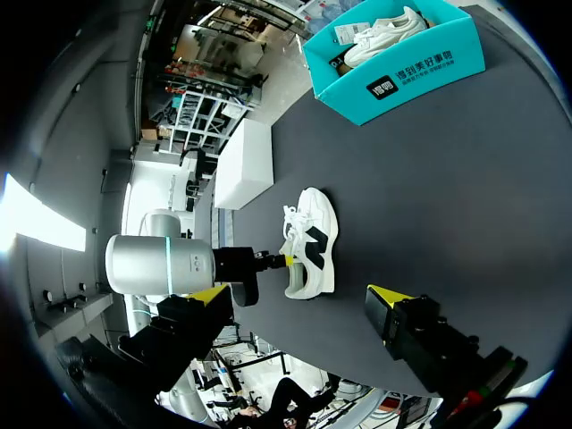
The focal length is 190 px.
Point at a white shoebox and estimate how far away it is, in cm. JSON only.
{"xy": [245, 174], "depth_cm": 65.0}
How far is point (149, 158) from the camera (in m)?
3.614
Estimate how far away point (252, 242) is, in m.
0.853
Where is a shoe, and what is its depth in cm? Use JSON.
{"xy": [310, 236], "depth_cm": 44.9}
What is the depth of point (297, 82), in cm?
207.6
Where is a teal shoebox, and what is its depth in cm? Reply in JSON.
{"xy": [370, 98], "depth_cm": 32.6}
